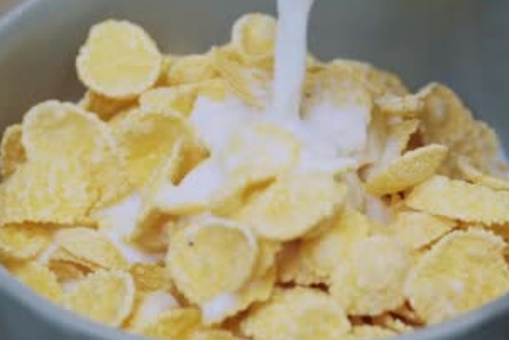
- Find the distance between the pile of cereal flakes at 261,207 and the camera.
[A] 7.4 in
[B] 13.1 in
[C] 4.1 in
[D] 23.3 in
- B
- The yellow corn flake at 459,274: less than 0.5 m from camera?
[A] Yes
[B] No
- A
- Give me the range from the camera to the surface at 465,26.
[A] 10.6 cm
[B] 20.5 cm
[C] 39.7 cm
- C
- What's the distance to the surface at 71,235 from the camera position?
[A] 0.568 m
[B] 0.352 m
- B
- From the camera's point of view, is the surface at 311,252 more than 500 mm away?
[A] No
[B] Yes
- A
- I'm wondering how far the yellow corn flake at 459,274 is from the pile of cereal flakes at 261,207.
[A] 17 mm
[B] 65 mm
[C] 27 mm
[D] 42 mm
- D
